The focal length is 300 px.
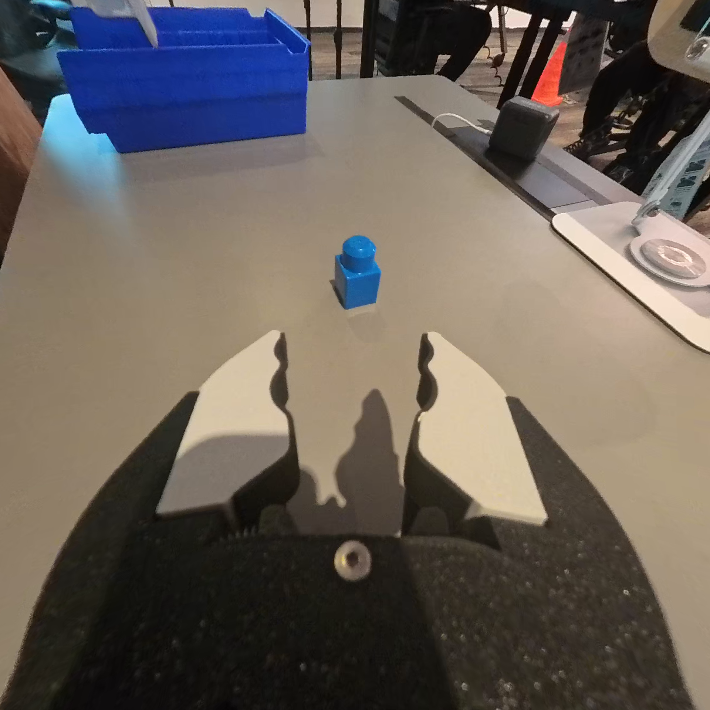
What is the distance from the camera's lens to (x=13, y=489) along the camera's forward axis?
178 millimetres

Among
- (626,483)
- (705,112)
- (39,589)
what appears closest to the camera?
(39,589)

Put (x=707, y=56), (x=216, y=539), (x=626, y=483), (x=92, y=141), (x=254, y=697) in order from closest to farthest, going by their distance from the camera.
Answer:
(x=254, y=697) → (x=216, y=539) → (x=626, y=483) → (x=707, y=56) → (x=92, y=141)

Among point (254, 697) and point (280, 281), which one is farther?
point (280, 281)

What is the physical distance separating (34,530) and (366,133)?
594 millimetres

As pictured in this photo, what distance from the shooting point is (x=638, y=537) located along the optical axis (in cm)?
18.4

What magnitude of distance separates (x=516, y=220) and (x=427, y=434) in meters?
0.396

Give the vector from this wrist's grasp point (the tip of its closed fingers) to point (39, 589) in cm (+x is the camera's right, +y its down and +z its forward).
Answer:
(-16.3, 13.0, 1.0)

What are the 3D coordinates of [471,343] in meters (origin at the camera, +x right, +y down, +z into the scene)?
(0.102, -0.010, 0.260)

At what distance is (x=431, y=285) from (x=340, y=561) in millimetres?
280

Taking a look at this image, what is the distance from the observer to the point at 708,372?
25.7cm

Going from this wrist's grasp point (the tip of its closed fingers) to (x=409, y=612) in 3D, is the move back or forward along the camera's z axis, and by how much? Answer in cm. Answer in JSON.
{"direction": "back", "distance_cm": 10.0}

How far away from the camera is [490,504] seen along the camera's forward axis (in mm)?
62

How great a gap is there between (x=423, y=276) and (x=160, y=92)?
15.53 inches

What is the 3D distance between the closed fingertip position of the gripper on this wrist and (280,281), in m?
0.174

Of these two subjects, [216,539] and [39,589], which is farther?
[39,589]

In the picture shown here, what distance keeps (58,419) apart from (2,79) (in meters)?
0.788

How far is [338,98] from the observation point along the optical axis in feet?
1.856

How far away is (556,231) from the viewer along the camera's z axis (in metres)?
0.361

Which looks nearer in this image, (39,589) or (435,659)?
(435,659)

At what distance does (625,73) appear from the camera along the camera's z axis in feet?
5.708

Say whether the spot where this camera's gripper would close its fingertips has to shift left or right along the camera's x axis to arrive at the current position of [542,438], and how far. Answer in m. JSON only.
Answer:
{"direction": "right", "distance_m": 0.048}

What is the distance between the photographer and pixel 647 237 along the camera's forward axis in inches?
13.94

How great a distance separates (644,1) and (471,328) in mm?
1890

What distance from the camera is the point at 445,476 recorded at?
0.219 ft

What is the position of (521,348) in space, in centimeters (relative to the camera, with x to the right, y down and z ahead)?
(14.6, -0.5, 26.0)

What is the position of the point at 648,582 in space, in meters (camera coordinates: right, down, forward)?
(0.050, 0.039, 0.051)
